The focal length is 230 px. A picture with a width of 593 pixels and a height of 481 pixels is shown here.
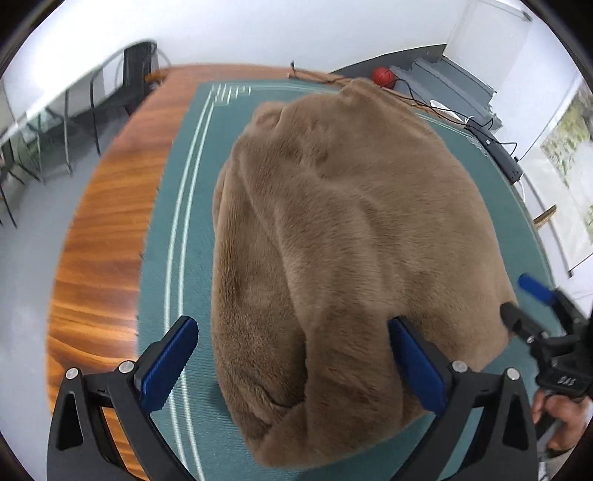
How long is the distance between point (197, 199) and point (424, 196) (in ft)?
0.657

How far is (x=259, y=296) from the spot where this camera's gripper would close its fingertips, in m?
0.022

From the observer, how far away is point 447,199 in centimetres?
12.4

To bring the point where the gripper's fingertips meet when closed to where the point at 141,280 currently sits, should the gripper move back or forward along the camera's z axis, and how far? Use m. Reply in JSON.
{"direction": "forward", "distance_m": 0.035}

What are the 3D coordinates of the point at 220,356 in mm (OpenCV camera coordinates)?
(-39, 57, 110)

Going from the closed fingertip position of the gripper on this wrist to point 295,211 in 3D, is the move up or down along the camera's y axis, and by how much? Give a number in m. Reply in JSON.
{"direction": "up", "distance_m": 0.056}

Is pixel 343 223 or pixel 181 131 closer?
pixel 343 223

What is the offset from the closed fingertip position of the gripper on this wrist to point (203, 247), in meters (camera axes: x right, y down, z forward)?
(-0.077, -0.038, 0.059)

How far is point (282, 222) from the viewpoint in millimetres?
118

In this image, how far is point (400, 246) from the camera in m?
0.112

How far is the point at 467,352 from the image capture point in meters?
0.087

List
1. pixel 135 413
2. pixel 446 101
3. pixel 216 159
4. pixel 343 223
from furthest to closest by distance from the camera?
pixel 446 101 > pixel 216 159 > pixel 343 223 > pixel 135 413

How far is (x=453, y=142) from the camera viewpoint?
39.3 centimetres

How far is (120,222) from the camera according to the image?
188 millimetres

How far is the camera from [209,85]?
0.344 m

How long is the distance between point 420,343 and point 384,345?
16 millimetres

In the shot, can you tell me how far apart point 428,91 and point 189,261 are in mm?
2091

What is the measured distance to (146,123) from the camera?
0.890 ft

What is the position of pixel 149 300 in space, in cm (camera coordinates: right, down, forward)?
(-11.8, 4.1, 16.0)

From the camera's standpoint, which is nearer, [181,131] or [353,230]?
[353,230]

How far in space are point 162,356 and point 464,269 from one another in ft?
0.523

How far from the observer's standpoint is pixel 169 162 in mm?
232

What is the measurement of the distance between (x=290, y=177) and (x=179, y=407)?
18.1 cm

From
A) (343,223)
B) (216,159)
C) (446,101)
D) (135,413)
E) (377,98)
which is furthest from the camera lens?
(446,101)

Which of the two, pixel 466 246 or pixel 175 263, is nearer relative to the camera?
pixel 466 246

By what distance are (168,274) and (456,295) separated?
21.0 centimetres

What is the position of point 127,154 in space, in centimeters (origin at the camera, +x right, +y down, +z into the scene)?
(-23.0, -13.6, 23.5)
